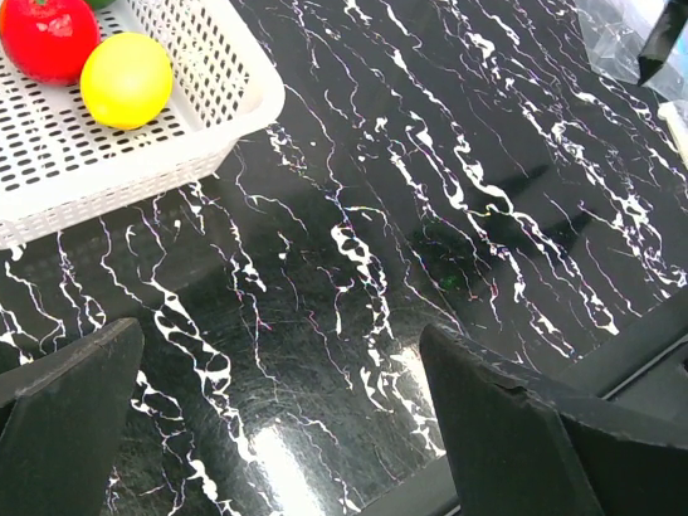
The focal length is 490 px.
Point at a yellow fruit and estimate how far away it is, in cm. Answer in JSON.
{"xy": [127, 76], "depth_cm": 37.5}
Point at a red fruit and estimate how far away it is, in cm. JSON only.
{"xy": [49, 32], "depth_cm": 38.0}
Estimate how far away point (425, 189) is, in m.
0.472
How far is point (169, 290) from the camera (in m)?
0.378
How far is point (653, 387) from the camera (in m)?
0.429
